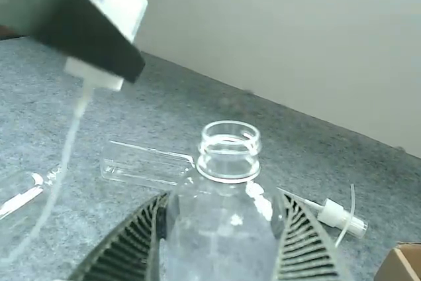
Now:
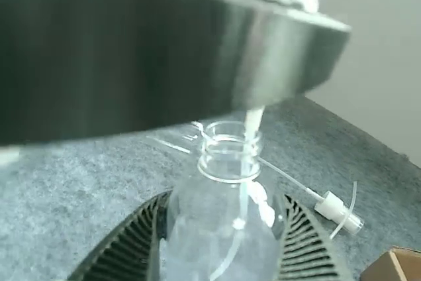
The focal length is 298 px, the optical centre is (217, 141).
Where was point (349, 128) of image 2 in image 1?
[340, 132]
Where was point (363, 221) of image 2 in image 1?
[367, 222]
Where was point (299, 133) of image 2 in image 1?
[291, 146]
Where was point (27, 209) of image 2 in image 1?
[34, 270]
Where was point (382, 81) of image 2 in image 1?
[360, 81]
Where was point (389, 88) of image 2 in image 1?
[369, 87]
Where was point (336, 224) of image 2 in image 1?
[340, 230]
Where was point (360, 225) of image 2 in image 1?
[364, 227]
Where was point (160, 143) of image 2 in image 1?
[155, 182]
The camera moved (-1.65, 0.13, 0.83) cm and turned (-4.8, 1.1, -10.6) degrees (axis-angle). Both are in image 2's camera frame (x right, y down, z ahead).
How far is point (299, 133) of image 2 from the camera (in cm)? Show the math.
In image 1: (291, 146)
Lens distortion: small
With the camera's turn undone = (291, 146) rotated by (4.8, -1.1, 10.6) degrees = (285, 134)
Disparity in x = 285 - 299 = -14 px
Pixels from centre = 285 - 217 = 68 px
Depth = (focal length * move right - pixels from centre * move ahead) / disparity = (298 * (-1.65) - 68 * 0.83) / (-14) = (-491.7 - 56.44) / (-14) = -548.14 / (-14) = 39.2 cm
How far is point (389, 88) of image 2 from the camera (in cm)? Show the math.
In image 1: (369, 87)
Lens distortion: small
With the camera's turn undone = (369, 87) rotated by (4.8, -1.1, 10.6) degrees = (374, 90)
Disparity in x = 374 - 389 = -15 px
Pixels from centre = 374 - 217 = 157 px
Depth = (focal length * move right - pixels from centre * move ahead) / disparity = (298 * (-1.65) - 157 * 0.83) / (-15) = (-491.7 - 130.31) / (-15) = -622.01 / (-15) = 41.5 cm
